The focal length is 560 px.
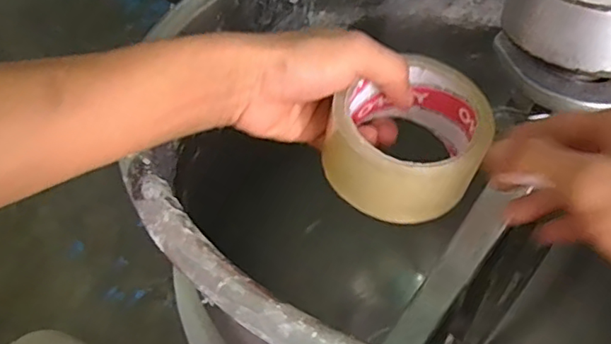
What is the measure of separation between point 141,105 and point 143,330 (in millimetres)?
808

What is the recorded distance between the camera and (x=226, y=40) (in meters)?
0.30

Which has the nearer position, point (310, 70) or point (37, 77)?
point (37, 77)

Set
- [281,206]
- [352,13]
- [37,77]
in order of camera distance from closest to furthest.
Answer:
[37,77] < [352,13] < [281,206]

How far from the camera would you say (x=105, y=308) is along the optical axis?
1.04 m

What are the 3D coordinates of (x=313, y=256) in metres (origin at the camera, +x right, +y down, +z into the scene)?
(0.011, 0.117, 0.774)

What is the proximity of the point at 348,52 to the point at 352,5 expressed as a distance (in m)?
0.32

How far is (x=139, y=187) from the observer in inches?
12.57

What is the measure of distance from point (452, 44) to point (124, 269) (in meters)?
0.76

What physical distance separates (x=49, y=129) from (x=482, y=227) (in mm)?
289

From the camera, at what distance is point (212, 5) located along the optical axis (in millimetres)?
494

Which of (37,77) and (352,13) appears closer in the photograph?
(37,77)

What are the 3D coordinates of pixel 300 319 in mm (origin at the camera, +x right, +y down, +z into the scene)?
(-2, 67, 256)

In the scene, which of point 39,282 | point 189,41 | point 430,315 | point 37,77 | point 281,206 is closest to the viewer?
point 37,77

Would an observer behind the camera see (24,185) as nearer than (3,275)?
Yes

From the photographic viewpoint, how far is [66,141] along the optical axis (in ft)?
0.91

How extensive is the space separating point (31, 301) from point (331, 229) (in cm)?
64.7

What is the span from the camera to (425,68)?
348mm

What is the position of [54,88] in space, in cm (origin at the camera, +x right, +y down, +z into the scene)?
(-12.1, -4.0, 27.2)

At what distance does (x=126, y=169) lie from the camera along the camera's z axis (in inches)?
12.94

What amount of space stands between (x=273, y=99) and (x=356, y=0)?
0.33 meters

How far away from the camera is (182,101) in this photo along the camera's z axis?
301 mm

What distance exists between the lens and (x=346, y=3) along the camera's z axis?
1.986 ft
